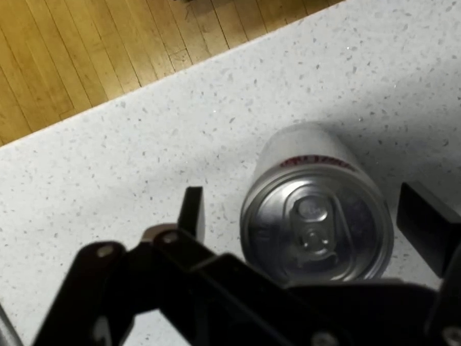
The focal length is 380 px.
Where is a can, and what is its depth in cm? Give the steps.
Location: (316, 222)
Edge pixels: (241, 207), (384, 198)
Apparent span = √((384 - 241)² + (207 - 198)²) = 143 px
Real span ≈ 5.1 cm
Depth = focal length · real span / apparent span = 380 · 5.1 / 143 = 13.6 cm
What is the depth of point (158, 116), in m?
0.238
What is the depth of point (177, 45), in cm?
108.4
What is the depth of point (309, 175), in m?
0.132
